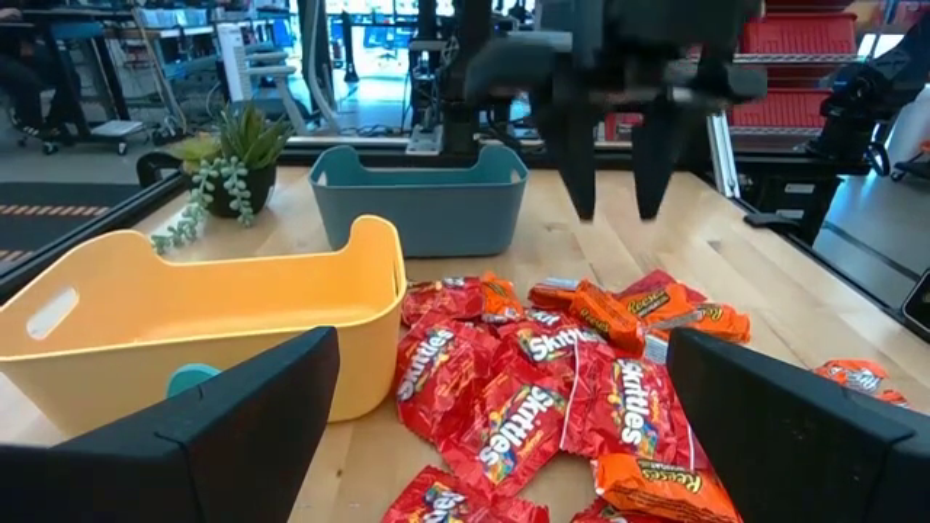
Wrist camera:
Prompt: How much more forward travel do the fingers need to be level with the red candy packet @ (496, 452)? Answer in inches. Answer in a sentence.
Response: Looking down the gripper's axis, the fingertips are behind the red candy packet @ (496, 452) by 4.1 in.

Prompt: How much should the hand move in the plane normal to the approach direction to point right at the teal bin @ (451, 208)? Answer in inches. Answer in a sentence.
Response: The alignment correction needed for the teal bin @ (451, 208) in the gripper's own frame is 1.1 in left and 1.6 in down.

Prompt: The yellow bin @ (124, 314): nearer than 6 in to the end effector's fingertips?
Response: no

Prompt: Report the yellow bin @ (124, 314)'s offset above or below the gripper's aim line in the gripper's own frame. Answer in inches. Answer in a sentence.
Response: The up/down offset of the yellow bin @ (124, 314) from the tool axis, in the gripper's frame, is 3.4 in down.

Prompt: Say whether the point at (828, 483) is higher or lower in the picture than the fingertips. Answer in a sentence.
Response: The point at (828, 483) is lower in the picture.

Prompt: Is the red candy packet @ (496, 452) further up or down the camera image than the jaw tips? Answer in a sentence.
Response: In the camera image, the red candy packet @ (496, 452) appears further down.

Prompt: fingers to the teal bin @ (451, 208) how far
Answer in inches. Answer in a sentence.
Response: The teal bin @ (451, 208) sits 12.8 in from the gripper's fingertips.

